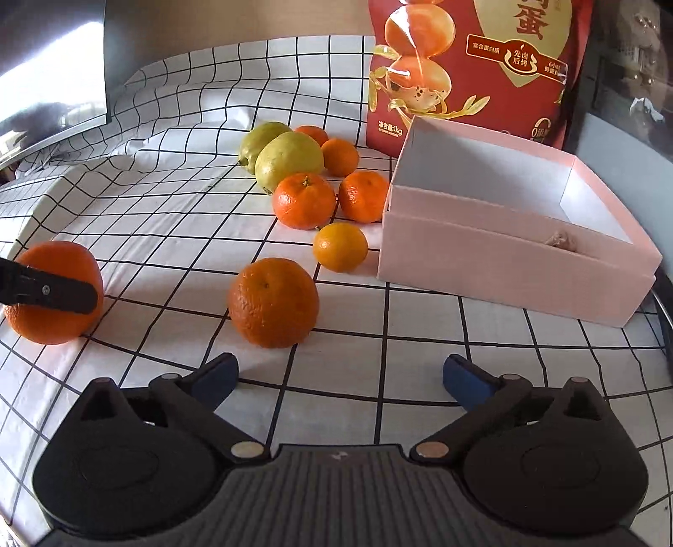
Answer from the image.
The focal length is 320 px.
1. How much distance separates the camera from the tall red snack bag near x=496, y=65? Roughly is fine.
24 centimetres
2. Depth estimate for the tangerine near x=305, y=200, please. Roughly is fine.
22 centimetres
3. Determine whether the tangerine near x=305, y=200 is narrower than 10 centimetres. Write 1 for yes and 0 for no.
1
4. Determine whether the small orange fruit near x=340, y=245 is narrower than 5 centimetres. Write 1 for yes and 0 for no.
1
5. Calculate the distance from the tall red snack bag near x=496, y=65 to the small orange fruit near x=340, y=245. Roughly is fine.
27 centimetres
